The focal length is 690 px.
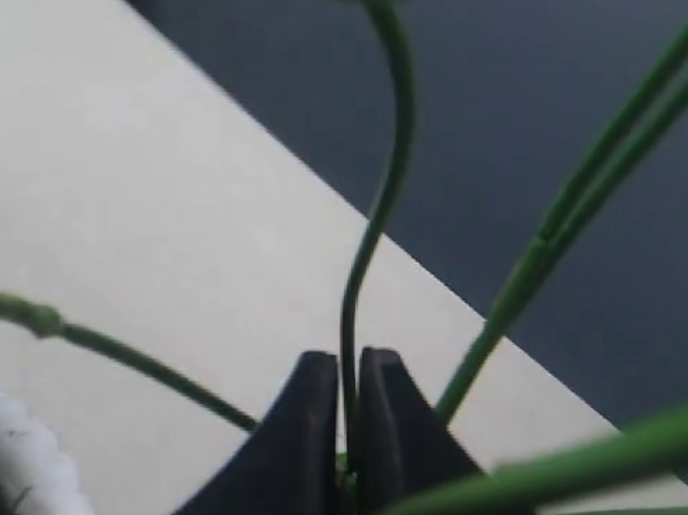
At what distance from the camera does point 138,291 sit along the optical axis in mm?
364

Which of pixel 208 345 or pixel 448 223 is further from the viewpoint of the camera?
pixel 448 223

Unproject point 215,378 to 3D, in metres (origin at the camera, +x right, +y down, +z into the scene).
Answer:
(-0.065, 0.061, 0.357)

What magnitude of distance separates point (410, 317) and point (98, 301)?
187 millimetres

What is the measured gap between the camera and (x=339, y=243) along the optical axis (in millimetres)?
444

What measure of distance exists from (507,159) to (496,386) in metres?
0.416

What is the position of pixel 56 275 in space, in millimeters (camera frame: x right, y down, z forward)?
(-142, 9, 349)

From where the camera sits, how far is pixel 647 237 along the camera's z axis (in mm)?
760

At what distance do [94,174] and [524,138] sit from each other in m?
0.521

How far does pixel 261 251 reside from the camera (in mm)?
412

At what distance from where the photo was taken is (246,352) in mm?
373

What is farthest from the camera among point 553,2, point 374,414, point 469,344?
point 553,2

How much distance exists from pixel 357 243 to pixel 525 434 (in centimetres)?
15.7

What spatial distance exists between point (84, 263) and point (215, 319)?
7.2 cm

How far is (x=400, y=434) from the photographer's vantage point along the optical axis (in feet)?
0.290

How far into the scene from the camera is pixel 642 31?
2.153ft

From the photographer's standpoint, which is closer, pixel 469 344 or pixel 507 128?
pixel 469 344

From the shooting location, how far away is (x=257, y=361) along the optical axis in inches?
14.71

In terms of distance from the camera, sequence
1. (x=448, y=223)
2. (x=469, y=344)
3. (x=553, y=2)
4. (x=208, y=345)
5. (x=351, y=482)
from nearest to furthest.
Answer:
(x=351, y=482) → (x=208, y=345) → (x=469, y=344) → (x=553, y=2) → (x=448, y=223)

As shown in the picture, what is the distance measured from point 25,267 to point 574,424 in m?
0.340

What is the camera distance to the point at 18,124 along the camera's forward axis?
1.257ft

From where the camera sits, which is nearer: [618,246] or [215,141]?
[215,141]

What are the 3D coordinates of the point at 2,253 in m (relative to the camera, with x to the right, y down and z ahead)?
(-0.166, -0.002, 0.342)
